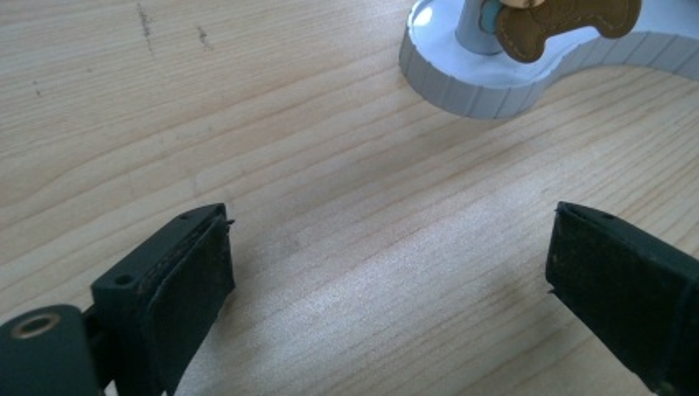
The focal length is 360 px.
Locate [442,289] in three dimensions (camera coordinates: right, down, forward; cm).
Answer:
(2.7, 2.6, 10.4)

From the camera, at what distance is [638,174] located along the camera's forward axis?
12.4cm

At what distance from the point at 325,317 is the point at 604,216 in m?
0.07

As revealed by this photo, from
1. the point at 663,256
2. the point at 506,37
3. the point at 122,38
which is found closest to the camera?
the point at 663,256

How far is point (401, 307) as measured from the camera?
0.10m

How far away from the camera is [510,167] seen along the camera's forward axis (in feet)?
0.41

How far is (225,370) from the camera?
0.302 feet

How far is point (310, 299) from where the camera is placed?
0.10m

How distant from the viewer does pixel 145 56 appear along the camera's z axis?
0.14 m

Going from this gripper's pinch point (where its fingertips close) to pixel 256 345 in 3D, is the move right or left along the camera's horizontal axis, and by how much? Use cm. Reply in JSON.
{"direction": "left", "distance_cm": 3.4}

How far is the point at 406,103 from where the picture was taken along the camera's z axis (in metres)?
0.14

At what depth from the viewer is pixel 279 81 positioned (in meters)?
0.14

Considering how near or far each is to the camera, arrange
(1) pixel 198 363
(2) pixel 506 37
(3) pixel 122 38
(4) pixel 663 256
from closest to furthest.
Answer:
(4) pixel 663 256 < (1) pixel 198 363 < (2) pixel 506 37 < (3) pixel 122 38

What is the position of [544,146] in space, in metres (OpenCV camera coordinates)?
(0.070, -0.019, 0.129)

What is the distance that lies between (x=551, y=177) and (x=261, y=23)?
0.13 m

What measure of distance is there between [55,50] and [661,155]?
236 mm

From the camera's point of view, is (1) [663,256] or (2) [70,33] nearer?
(1) [663,256]

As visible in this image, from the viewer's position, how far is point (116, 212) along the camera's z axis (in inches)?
4.39

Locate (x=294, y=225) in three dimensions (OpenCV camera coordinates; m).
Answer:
(-0.017, 0.008, 0.111)

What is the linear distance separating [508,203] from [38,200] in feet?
0.49

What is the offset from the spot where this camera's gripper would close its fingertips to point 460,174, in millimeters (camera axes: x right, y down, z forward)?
(28, -16, 9)

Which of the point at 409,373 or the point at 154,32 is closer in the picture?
the point at 409,373

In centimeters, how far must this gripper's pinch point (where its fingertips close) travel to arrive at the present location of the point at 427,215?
1.5

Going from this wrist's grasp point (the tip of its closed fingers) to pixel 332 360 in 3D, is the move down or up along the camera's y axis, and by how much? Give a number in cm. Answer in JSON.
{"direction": "down", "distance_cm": 3.5}

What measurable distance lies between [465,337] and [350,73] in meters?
0.10

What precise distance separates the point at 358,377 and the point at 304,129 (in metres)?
0.08
